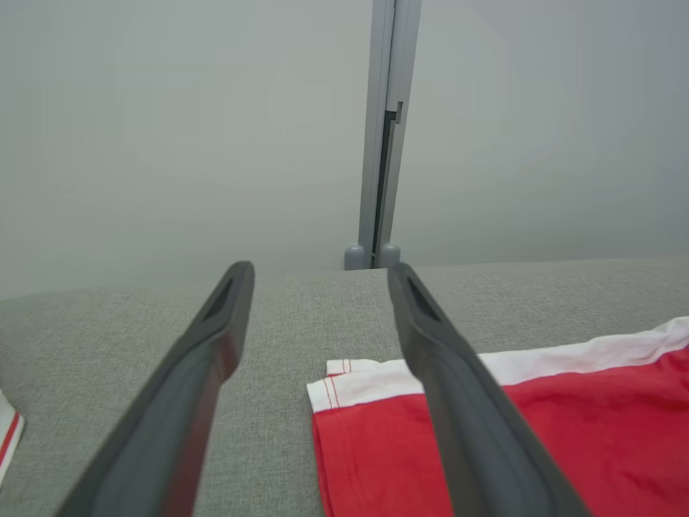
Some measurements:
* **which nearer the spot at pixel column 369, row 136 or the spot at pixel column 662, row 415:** the spot at pixel column 662, row 415
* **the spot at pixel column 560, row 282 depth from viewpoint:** 39 cm
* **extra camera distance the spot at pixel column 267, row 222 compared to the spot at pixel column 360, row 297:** 27 cm
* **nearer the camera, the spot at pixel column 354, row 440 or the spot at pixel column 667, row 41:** the spot at pixel column 354, row 440
